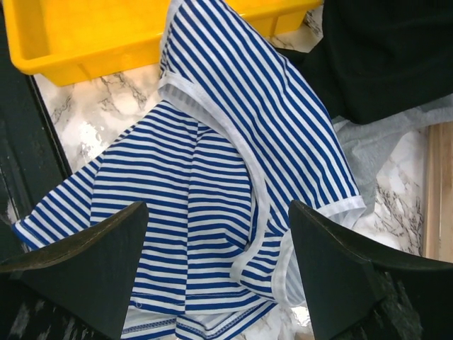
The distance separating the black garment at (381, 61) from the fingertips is 221 millimeters.
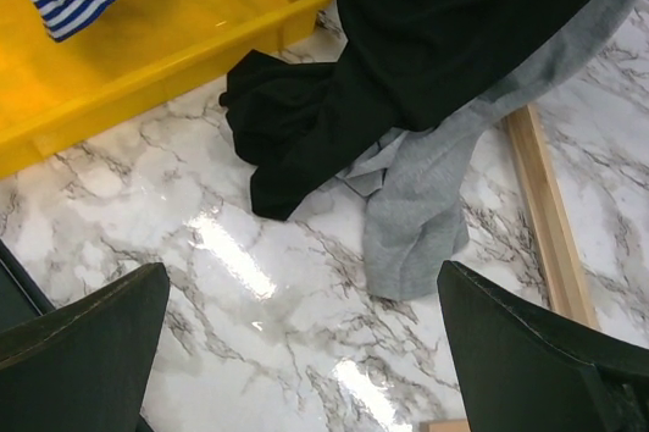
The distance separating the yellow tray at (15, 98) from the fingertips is 431 millimeters.
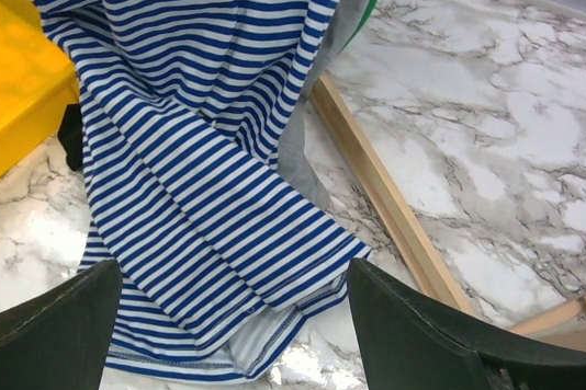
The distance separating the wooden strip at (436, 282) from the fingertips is 255 millimeters.
